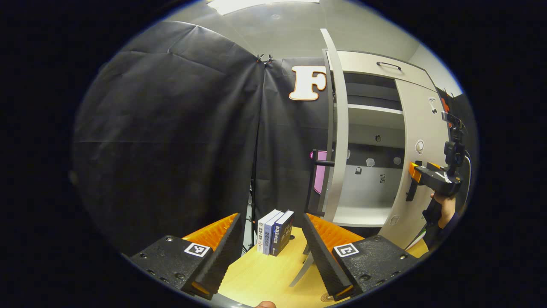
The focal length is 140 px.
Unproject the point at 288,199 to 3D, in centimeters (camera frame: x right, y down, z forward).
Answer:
(9.8, 30.6, 82.0)

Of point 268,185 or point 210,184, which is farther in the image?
point 268,185

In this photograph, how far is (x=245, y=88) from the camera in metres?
0.633

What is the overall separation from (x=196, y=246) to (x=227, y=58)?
2.437 feet

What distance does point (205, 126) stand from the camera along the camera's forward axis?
18.60 inches

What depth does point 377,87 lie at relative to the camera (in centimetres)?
39.4

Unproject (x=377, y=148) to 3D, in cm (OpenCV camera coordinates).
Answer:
(52.0, -4.6, 53.7)

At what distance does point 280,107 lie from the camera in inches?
30.29

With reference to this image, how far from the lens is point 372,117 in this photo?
42.0cm

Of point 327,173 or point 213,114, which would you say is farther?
point 213,114

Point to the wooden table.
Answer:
(260,273)

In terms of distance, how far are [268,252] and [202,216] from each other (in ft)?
1.363

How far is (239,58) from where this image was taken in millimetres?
537

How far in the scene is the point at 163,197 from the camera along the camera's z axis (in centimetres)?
34.3

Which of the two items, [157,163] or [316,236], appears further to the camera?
[157,163]

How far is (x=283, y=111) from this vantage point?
767 millimetres

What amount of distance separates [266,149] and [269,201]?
1.242ft

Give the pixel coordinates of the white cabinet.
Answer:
[376, 69]

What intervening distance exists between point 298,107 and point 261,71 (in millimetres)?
391

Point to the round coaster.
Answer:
[323, 296]
